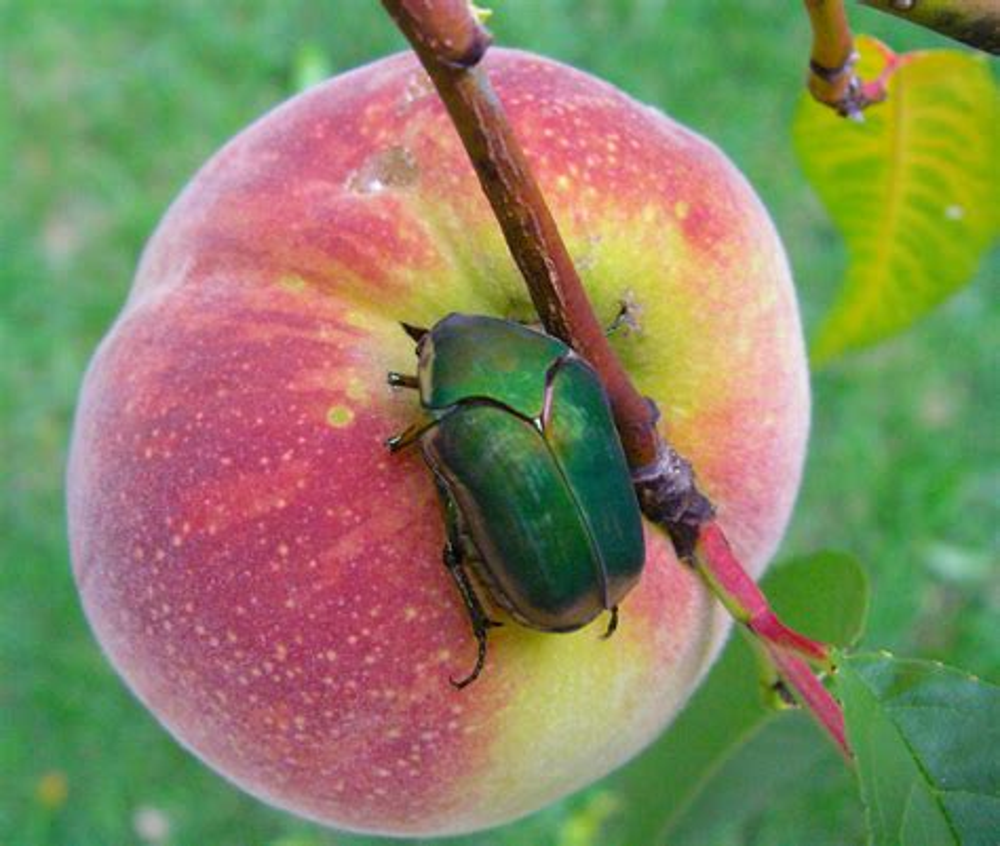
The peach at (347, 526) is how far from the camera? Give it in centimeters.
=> 14.1 cm
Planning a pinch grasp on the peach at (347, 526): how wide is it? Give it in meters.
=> 0.058 m
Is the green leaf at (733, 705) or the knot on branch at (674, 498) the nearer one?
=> The knot on branch
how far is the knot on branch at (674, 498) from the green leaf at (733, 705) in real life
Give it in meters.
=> 0.036 m
